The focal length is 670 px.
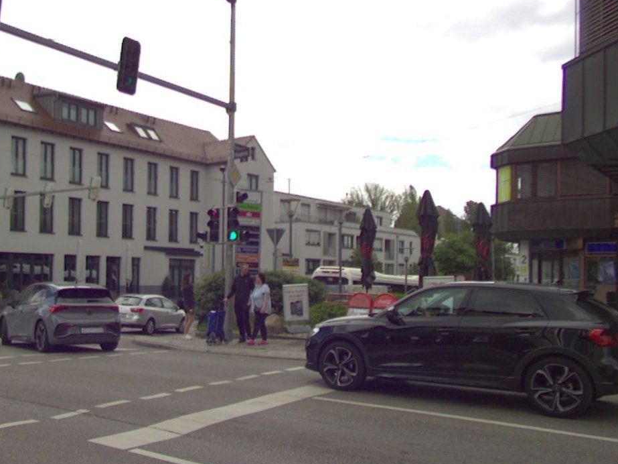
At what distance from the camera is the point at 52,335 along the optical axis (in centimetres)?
1297

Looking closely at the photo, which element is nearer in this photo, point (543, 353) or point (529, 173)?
point (543, 353)

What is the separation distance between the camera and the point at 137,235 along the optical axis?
45.7 meters

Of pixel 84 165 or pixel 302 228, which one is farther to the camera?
pixel 302 228

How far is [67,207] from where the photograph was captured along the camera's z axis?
40.5 meters

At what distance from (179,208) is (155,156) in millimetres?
4405

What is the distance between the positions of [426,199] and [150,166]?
104 feet

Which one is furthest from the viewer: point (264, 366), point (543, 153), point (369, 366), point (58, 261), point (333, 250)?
point (333, 250)

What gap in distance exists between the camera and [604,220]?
3233 cm

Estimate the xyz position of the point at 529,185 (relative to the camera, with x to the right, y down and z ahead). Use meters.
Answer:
(10.49, -2.16, 35.41)

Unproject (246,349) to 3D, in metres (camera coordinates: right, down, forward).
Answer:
(-1.35, 2.43, 14.16)

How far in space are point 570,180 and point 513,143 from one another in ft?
10.2

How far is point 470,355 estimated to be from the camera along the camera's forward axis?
821 cm

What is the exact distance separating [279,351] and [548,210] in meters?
23.2

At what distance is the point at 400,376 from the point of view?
8711 millimetres

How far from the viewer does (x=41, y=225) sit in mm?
39250

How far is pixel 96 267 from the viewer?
140ft

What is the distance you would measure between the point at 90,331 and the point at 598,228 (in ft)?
84.6

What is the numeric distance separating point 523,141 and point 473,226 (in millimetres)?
13220

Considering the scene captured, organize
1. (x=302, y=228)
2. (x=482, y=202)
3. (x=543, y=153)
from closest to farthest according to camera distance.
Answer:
(x=482, y=202) → (x=543, y=153) → (x=302, y=228)

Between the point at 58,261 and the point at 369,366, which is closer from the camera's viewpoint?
the point at 369,366

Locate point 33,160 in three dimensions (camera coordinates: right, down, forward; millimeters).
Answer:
(-16621, -4275, 38364)

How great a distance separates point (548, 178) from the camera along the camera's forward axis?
3872 centimetres
